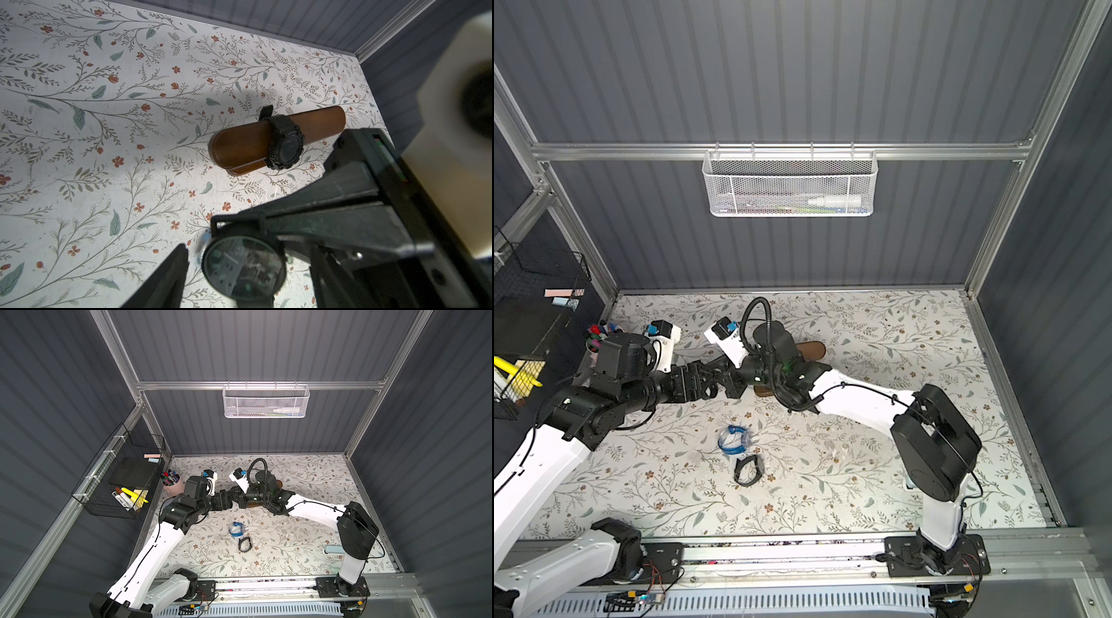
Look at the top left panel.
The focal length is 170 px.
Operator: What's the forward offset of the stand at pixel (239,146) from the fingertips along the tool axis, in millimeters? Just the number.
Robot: 119
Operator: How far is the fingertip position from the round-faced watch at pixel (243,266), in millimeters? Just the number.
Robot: 13
